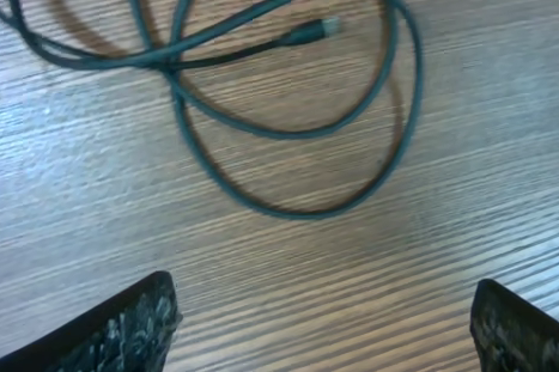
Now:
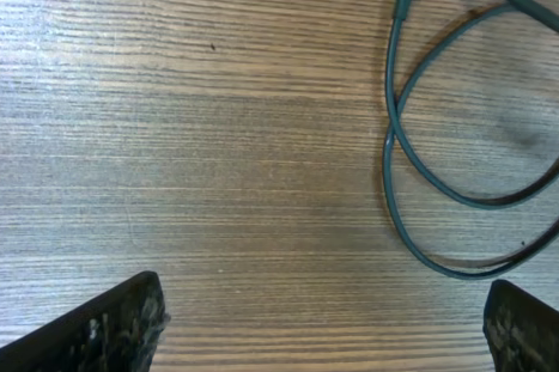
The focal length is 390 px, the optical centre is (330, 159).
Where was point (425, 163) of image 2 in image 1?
[230, 111]
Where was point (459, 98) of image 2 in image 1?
[237, 34]
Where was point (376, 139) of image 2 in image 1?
[166, 103]
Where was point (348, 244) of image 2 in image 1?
[184, 219]
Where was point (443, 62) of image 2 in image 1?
[204, 4]
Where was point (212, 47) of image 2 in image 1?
out of view
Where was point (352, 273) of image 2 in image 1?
[201, 248]
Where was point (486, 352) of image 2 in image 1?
[391, 290]
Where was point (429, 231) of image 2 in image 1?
[266, 180]
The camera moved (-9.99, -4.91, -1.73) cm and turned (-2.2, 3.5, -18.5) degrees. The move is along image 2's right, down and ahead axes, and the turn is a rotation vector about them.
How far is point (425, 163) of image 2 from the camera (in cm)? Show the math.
In image 1: (230, 111)
Lens distortion: small
With the camera's turn undone = (230, 111) rotated by (2.2, -3.5, 18.5) degrees = (227, 61)
Parallax in x = 227 - 425 = -198 px
Pixels from centre = 227 - 330 = -103 px
Depth = (focal length * move right - pixels from centre * move ahead) / parallax = (390 * (-9.99) - (-103) * (-1.73)) / (-198) = (-3896.1 - 178.19) / (-198) = -4074.29 / (-198) = 20.6 cm
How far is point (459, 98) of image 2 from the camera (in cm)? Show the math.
In image 1: (237, 34)
Lens distortion: small
With the camera's turn undone = (237, 34) rotated by (2.2, -3.5, 18.5) degrees = (259, -12)
Parallax in x = 259 - 459 = -200 px
Pixels from centre = 259 - 330 = -71 px
Depth = (focal length * move right - pixels from centre * move ahead) / parallax = (390 * (-9.99) - (-71) * (-1.73)) / (-200) = (-3896.1 - 122.83) / (-200) = -4018.93 / (-200) = 20.1 cm
